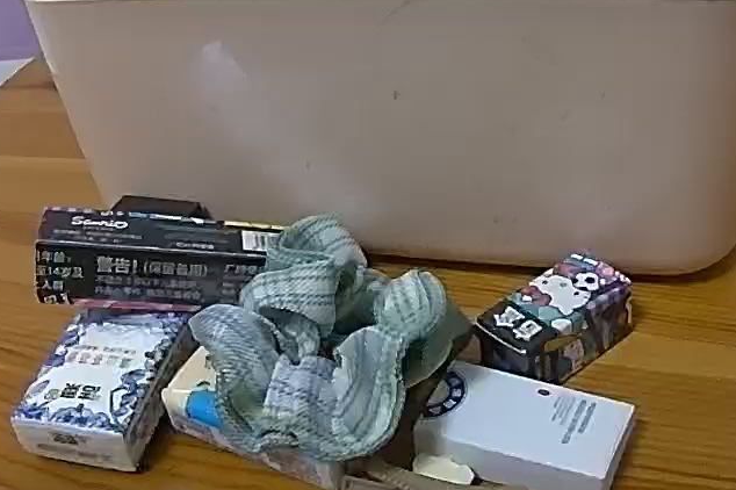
Would a sleeve tailored to the white box at pixel [545, 438] be too loose on the beige plastic bin at pixel [486, 55]?
Answer:
No
To fill a windowsill from end to end, which would you need a greater number of, the white box at pixel [545, 438] or the beige plastic bin at pixel [486, 55]?
Answer:
The white box
Where should a robot be, left or right of the beige plastic bin at pixel [486, 55], to push it away from the side edge of the picture it's nearest?
Answer:
Right
If you cut the picture in two and binned the half with the white box at pixel [545, 438], which half, left or right, did you bin?
Answer:
Right
